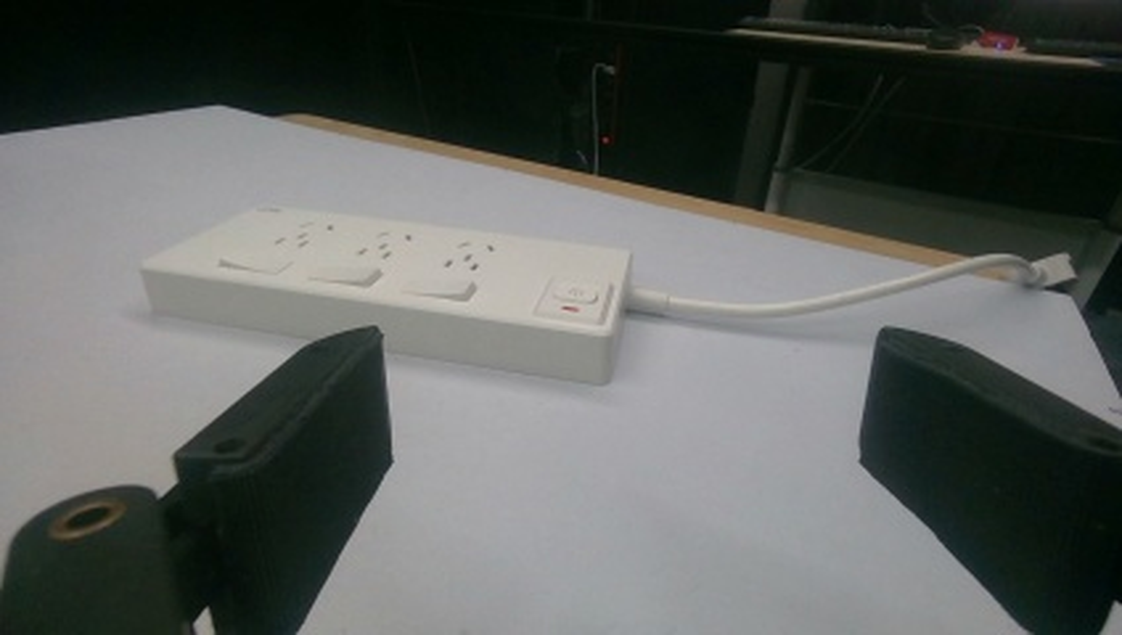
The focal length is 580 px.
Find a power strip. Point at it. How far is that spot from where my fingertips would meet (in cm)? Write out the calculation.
Where the fingertips would meet: at (605, 350), depth ≈ 11.2 cm
Power strip: at (480, 297), depth ≈ 24.8 cm
Forward = object depth - fingertip depth = 24.8 - 11.2 = 13.6 cm
Right of the fingertips ≈ -4.3 cm
Down from the fingertips ≈ -1.5 cm
Distance = √(forward² + right² + down²) = √(13.6² + (-4.3)² + (-1.5)²) = 14.3 cm
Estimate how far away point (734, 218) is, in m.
0.491
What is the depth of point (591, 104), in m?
2.104
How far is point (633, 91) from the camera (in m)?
2.111
